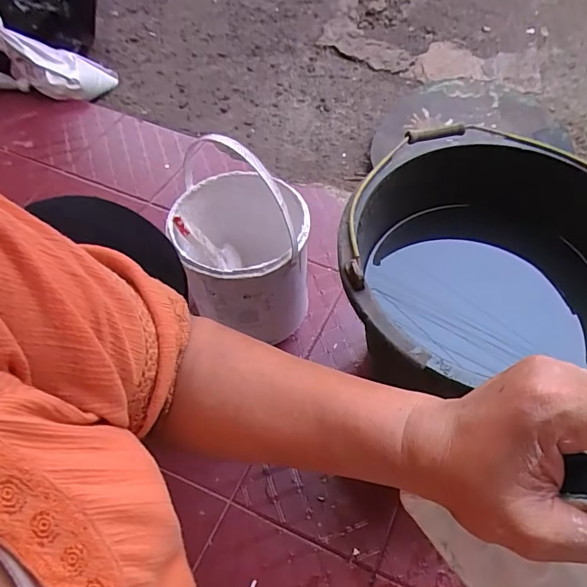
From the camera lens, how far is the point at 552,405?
0.576 feet

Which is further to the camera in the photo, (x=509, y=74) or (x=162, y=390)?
(x=509, y=74)

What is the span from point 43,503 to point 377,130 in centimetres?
94.9

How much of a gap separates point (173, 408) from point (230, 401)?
42 mm

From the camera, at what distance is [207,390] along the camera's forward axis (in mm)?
292

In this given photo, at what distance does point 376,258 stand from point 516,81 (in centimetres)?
83.0

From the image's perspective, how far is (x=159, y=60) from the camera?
44.04 inches

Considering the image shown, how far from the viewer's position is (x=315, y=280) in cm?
74.5

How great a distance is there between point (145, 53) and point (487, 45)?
0.82 metres

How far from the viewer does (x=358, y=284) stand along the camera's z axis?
0.42 m

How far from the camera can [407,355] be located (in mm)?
386

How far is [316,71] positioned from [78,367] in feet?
3.39

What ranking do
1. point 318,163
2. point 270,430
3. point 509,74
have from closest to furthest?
point 270,430, point 318,163, point 509,74

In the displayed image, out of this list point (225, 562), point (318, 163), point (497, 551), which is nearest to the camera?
point (497, 551)

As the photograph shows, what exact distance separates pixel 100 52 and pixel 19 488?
1186 millimetres

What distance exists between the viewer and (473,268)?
63.8cm

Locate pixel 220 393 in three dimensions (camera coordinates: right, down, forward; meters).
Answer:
(-0.045, 0.063, 0.287)

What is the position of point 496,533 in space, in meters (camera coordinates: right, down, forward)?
(0.089, 0.105, 0.187)

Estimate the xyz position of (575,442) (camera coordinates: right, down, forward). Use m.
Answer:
(0.113, 0.060, 0.172)

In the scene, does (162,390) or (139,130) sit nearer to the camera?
(162,390)

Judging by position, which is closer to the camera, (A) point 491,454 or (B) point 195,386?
(A) point 491,454

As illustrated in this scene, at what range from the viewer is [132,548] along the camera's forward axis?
22.0cm

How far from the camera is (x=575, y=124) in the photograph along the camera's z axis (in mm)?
1002
